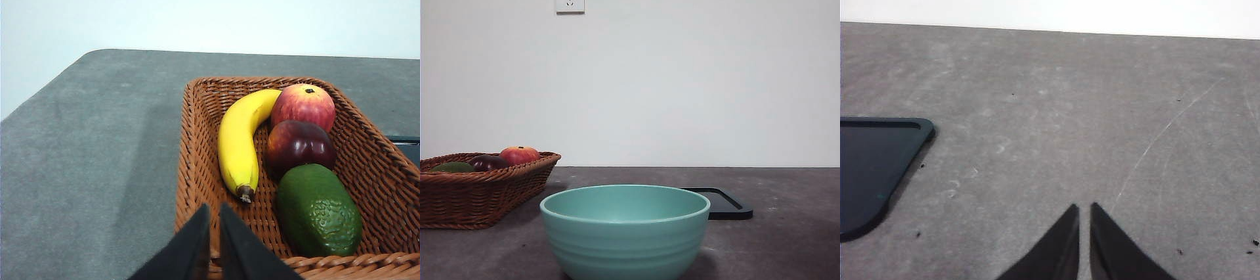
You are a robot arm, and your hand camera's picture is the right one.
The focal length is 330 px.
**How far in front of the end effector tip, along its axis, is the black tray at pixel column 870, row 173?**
The axial distance from the jaws to the black tray at pixel column 870, row 173 is 165mm.

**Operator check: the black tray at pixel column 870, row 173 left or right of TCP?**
Compared with the jaws, the black tray at pixel column 870, row 173 is off to the left.

